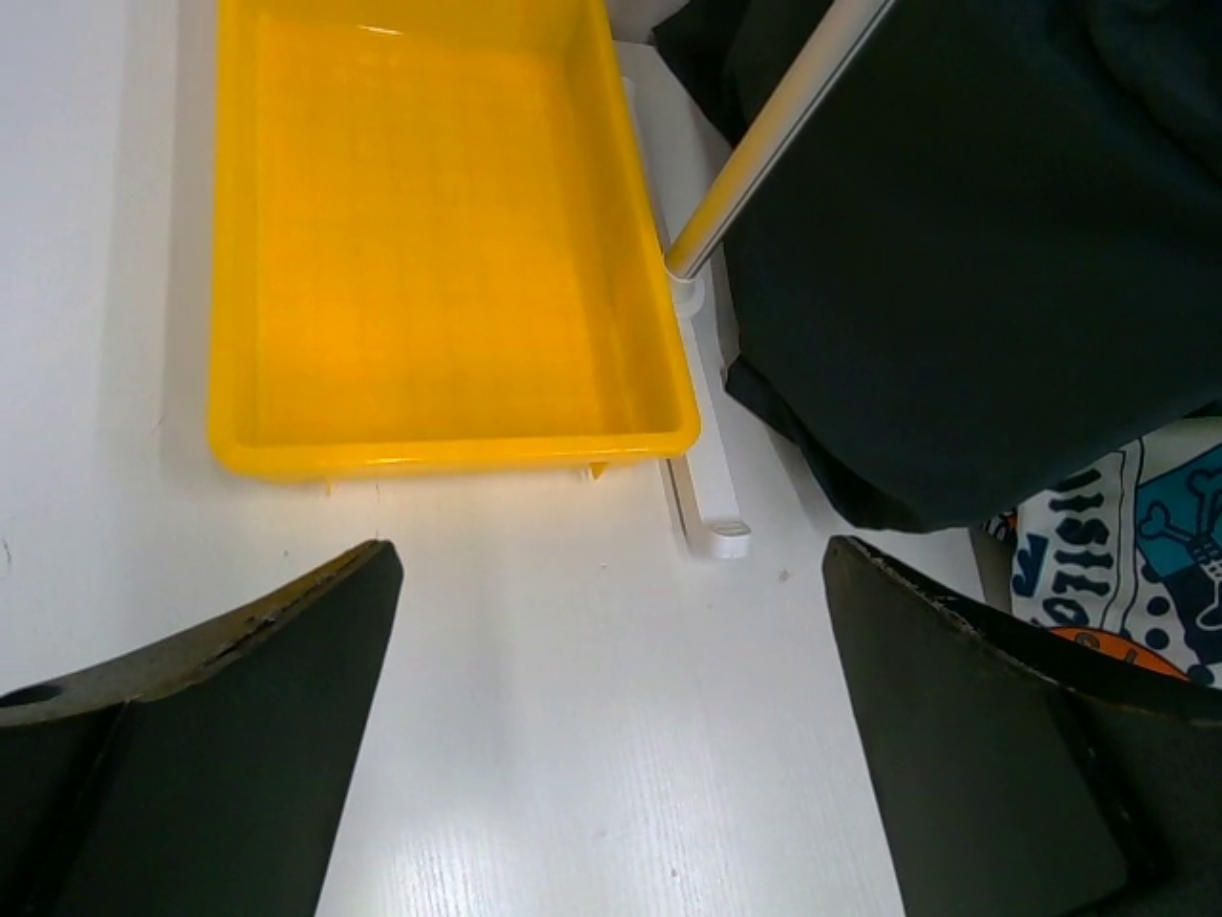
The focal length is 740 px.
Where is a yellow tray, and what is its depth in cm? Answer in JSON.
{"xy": [440, 453], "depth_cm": 35.7}
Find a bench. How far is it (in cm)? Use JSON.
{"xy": [573, 765], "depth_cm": 38.0}
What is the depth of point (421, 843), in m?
0.345
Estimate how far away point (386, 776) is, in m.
0.351
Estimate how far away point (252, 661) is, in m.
0.090
